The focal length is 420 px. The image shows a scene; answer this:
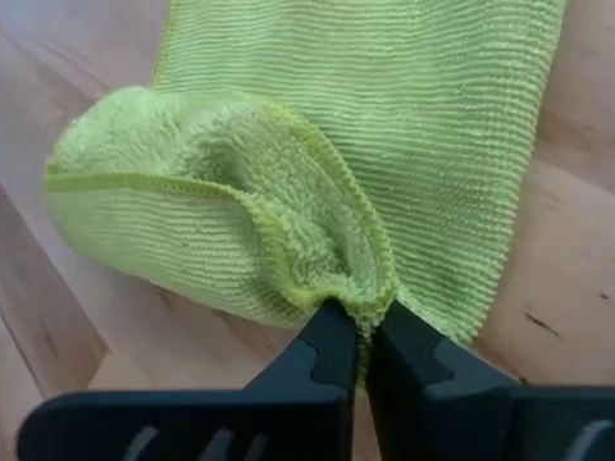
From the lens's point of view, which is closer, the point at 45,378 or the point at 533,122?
the point at 533,122

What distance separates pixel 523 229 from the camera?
9.6 centimetres

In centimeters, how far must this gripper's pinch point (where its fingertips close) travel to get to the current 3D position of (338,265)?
1.1

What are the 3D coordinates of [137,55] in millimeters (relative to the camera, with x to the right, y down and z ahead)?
(-78, -80, 192)

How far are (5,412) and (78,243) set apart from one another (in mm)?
108

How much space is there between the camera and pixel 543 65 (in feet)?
0.318

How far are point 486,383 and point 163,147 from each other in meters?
0.116

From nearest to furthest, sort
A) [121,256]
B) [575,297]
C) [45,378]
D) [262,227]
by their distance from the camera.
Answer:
[575,297] → [262,227] → [121,256] → [45,378]

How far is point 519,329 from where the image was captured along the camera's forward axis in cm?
9.3

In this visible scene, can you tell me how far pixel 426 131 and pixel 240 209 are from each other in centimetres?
5.4

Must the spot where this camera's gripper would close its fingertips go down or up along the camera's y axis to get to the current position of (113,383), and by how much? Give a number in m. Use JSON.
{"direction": "down", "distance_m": 0.040}

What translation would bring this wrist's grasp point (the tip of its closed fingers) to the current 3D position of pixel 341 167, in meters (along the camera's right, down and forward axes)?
(-0.004, -0.036, 0.006)

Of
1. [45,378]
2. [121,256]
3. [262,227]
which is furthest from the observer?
[45,378]

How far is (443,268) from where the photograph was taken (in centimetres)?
10.2

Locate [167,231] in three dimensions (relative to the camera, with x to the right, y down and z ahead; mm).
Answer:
(-43, 0, 128)

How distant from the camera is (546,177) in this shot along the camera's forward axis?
0.313 ft

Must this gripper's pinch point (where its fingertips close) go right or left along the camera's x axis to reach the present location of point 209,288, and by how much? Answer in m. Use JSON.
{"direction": "left", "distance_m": 0.042}

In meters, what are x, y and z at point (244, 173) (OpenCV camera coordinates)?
(-0.019, -0.017, 0.124)

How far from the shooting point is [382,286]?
0.329 feet

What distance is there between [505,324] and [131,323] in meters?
0.134

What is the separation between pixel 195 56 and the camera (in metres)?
0.165

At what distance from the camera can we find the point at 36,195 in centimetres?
21.9

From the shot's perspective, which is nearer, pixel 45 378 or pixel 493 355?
pixel 493 355

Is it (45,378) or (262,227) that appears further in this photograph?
(45,378)

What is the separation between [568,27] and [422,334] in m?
0.084

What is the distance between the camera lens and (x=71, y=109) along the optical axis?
0.215 m
